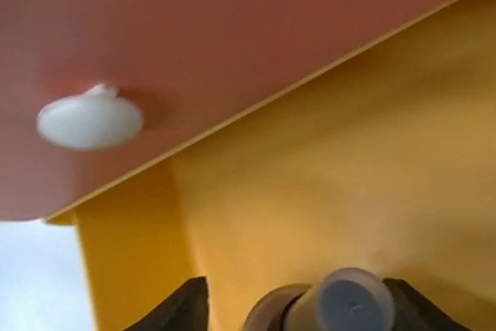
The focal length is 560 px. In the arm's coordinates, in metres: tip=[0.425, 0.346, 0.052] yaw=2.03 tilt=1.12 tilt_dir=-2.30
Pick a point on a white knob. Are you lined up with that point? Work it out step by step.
White knob: pixel (92, 120)
Spot straight below the gripper: (395, 293)
Error right in the image ~ -0.011 m
Error up in the image ~ 0.037 m
Image right, in the arm's axes = (cos(yaw), sin(yaw)) = (cos(2.03), sin(2.03)) = (-0.443, 0.896)
Image up, in the arm's axes = (-sin(yaw), cos(yaw)) = (-0.896, -0.443)
Move = error right * image right + error up * image up = -0.011 * (-0.443, 0.896) + 0.037 * (-0.896, -0.443) = (-0.028, -0.026) m
Target = tip + move = (0.425, 0.346) + (-0.028, -0.026) = (0.397, 0.320) m
Length of the move = sqrt((-0.028)**2 + (-0.026)**2) = 0.038 m
Lined up (within 0.02 m)? 0.038 >= 0.02, so no
